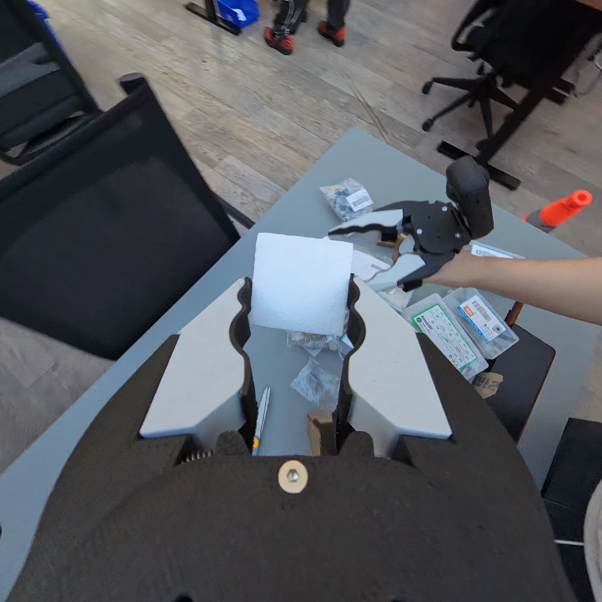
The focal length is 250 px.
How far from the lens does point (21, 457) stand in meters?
0.435

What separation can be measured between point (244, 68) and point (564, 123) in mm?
2416

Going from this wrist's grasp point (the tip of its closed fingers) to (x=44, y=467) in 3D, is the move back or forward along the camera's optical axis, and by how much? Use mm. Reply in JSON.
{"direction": "forward", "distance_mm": 279}

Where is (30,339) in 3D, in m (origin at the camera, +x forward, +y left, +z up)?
(1.223, 1.308, -0.188)

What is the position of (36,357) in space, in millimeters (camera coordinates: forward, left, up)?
(1197, 1254, -270)

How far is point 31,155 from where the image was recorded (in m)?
1.130

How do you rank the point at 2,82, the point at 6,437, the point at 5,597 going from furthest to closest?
the point at 6,437
the point at 2,82
the point at 5,597

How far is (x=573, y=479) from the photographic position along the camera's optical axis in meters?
0.424

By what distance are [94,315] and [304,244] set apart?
60.0 cm

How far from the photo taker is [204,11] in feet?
6.829

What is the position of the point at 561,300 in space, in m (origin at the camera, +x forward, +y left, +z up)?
(0.319, -0.329, 0.001)

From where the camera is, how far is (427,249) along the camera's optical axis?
12.04 inches

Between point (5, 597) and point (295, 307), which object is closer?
point (295, 307)

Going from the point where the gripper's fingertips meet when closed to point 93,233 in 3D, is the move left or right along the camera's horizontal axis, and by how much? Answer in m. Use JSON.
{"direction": "left", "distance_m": 0.374}

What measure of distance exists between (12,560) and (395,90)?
2765mm

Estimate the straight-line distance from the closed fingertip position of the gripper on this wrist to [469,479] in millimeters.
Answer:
118

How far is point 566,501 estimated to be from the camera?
0.407 meters

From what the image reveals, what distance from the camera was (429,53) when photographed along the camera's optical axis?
206.5 centimetres

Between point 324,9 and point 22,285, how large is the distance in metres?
3.159

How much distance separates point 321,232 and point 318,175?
0.172m

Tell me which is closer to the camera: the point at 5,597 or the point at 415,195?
the point at 5,597

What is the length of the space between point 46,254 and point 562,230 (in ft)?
7.708

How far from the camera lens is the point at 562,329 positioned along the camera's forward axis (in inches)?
21.48

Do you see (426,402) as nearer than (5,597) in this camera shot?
Yes

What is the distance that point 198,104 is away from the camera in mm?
1788

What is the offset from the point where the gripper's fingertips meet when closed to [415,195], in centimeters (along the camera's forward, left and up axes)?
(49.5, -29.4, 25.7)

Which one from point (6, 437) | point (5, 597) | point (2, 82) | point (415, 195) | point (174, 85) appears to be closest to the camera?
point (5, 597)
